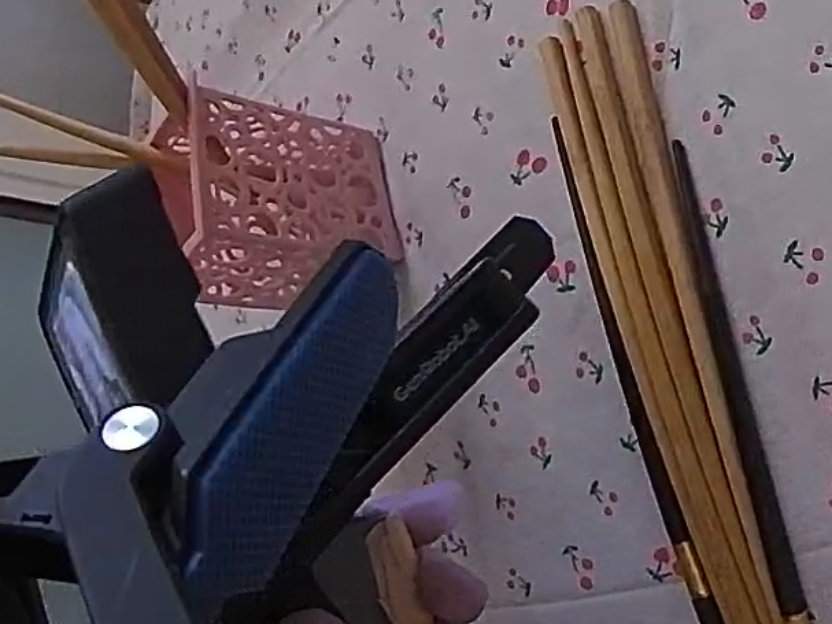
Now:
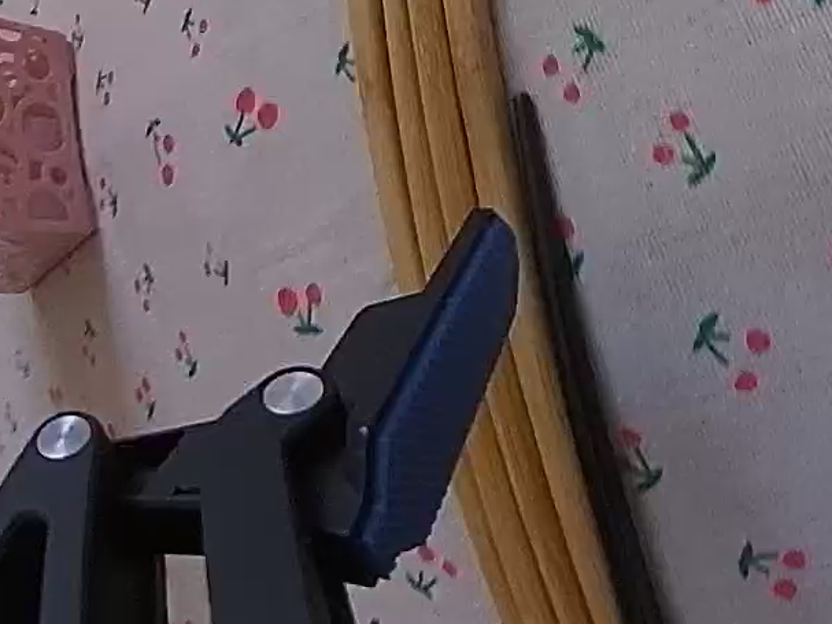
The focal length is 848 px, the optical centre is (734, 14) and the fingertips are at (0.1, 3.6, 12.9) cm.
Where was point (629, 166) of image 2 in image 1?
[750, 164]
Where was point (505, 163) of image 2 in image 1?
[665, 179]
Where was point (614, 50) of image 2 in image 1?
[739, 104]
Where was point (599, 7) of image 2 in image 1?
[730, 83]
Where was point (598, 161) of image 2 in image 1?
[734, 163]
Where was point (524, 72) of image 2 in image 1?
[689, 123]
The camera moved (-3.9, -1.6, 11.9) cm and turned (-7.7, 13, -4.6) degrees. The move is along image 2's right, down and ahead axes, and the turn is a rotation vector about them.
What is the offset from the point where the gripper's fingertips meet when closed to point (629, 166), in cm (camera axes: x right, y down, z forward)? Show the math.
Same point in image 1: (750, 164)
Lens distortion: small
Without the rotation = (750, 164) rotated by (7.7, -13, 4.6) degrees = (548, 43)
Disparity in y = 43 − 166 = -123 px
Pixels from centre = 43 − 14 = 29 px
Depth = (focal length × move down − pixels from centre × move ahead) / disparity = (848 × (-1.6) − 29 × 11.9) / (-123) = (-1356.8 − 345.1) / (-123) = -1701.9 / (-123) = 13.8 cm
Right of the camera = (x − centre x) × depth / focal length = (629 − 734) × 13.8 / 848 = -1.7 cm
Down from the camera = (y − centre y) × depth / focal length = (166 − 14) × 13.8 / 848 = 2.5 cm
Offset = (right, down, depth) − fingertips = (-1.7, 2.5, 13.8) − (0.1, 3.6, 12.9) = (-1.8, -1.1, 0.9) cm
Would the fingertips close on that exact spot? maybe
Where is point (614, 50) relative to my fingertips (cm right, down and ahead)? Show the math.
Same point in image 1: (739, 104)
Lens distortion: small
Without the rotation = (739, 104) rotated by (7.7, -13, 4.6) degrees = (541, -18)
Disparity in x = 541 − 614 = -73 px
Pixels from centre = 541 − 734 = -193 px
Depth = (focal length × move right − pixels from centre × move ahead) / disparity = (848 × (-3.9) − (-193) × 11.9) / (-73) = (-3307.2 − (-2296.7)) / (-73) = -1010.5 / (-73) = 13.8 cm
Right of the camera = (x − centre x) × depth / focal length = (614 − 734) × 13.8 / 848 = -2.0 cm
Down from the camera = (y − centre y) × depth / focal length = (50 − 14) × 13.8 / 848 = 0.6 cm
Offset = (right, down, depth) − fingertips = (-2.0, 0.6, 13.8) − (0.1, 3.6, 12.9) = (-2.1, -3.0, 0.9) cm
Would the fingertips close on that exact spot? no
